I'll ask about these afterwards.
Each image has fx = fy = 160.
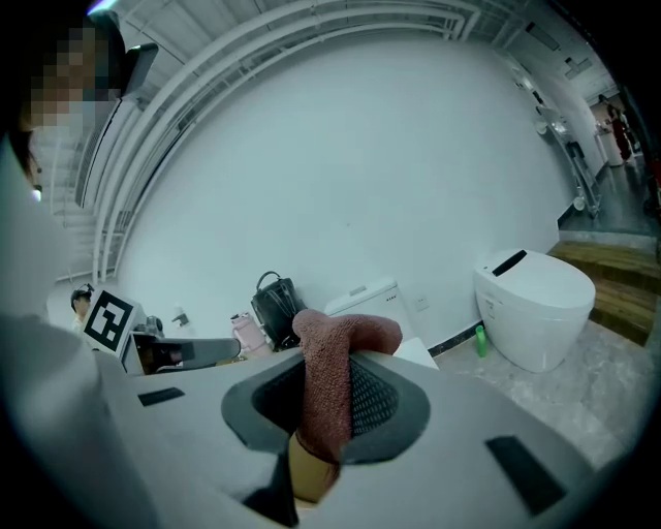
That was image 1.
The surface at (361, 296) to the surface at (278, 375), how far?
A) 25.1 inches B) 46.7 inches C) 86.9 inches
A
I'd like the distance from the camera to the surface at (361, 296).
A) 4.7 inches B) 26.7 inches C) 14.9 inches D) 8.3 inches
B
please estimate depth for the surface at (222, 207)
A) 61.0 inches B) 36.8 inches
B
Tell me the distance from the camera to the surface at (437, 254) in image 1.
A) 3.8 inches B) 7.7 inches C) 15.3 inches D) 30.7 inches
D
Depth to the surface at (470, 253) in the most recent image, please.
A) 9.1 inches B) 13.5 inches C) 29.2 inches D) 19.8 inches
C
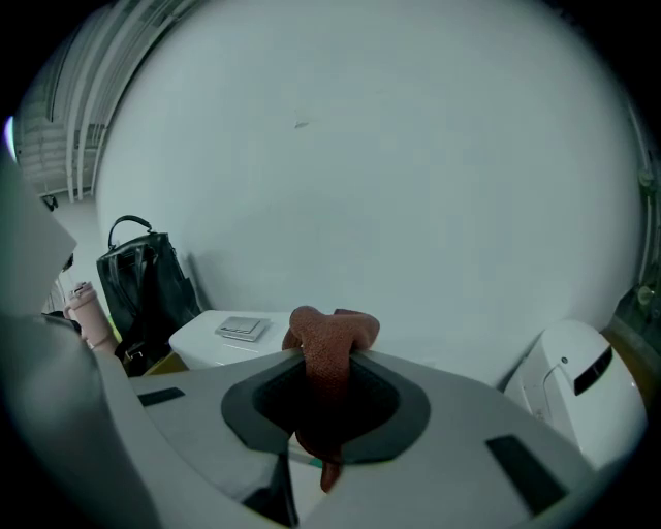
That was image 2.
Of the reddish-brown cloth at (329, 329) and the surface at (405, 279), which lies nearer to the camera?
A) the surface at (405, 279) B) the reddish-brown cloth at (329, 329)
B
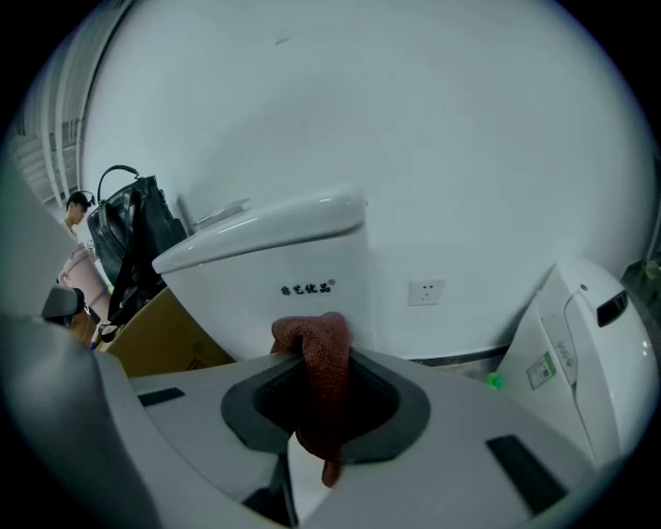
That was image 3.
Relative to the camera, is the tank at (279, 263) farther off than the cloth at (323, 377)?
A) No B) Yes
B
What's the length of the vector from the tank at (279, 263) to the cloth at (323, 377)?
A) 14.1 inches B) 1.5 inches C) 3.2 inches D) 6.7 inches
C
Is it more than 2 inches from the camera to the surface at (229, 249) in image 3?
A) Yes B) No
A
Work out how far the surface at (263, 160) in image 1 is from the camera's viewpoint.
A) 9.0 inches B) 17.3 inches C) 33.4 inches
C
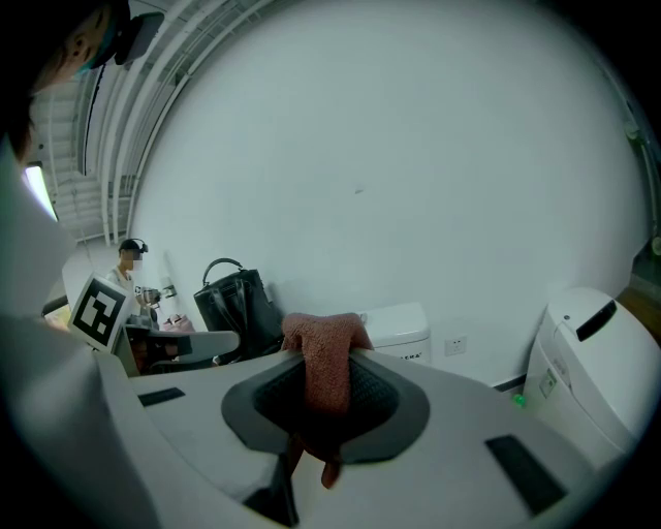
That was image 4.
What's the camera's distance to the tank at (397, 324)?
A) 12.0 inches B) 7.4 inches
A
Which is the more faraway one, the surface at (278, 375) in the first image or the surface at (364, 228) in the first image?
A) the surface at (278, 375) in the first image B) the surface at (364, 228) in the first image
B
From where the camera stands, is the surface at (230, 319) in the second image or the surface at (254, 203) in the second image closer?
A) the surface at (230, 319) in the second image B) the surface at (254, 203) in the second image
A
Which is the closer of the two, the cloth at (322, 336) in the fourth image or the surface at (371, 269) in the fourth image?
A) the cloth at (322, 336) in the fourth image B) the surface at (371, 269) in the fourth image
A
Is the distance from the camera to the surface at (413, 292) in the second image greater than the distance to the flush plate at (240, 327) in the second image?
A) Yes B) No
A
